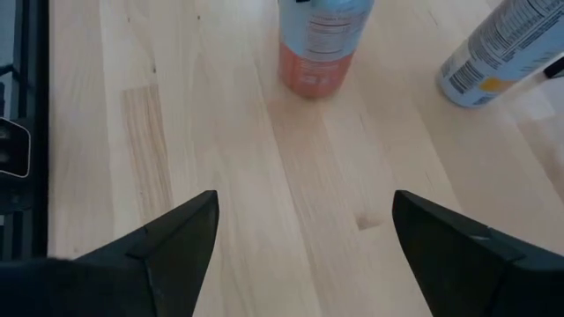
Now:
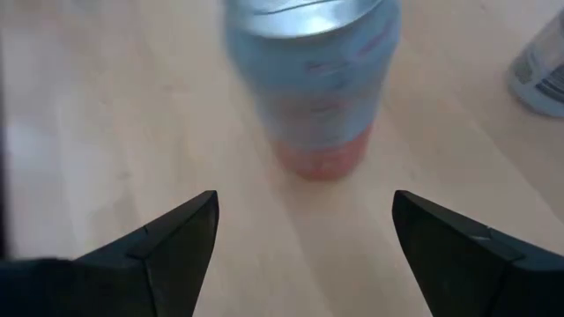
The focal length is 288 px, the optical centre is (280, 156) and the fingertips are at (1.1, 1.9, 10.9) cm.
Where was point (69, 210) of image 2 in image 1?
[102, 85]
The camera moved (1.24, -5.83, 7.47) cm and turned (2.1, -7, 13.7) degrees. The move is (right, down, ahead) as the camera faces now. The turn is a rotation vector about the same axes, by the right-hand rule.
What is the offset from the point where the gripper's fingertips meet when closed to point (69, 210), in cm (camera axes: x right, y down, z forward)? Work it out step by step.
Same point in image 1: (102, 85)
Lens distortion: small
Corrected for the turn = (102, 85) rotated by (-2.1, 7, -13.7) degrees = (139, 137)
Disparity in y = 137 - 210 = -73 px
Pixels from centre = 137 - 156 = -19 px
Depth = (focal length * move down - pixels from centre * move ahead) / disparity = (288 * (-5.83) - (-19) * 7.47) / (-73) = (-1679.04 - (-141.93)) / (-73) = -1537.11 / (-73) = 21.1 cm
Right of the camera: about -15.7 cm
Down from the camera: about 4.0 cm
From the fingertips = (right, down, depth) - fingertips = (-15.7, 4.0, 21.1) - (1.1, 1.9, 10.9) = (-16.8, 2.1, 10.2) cm
Between the fingers? no
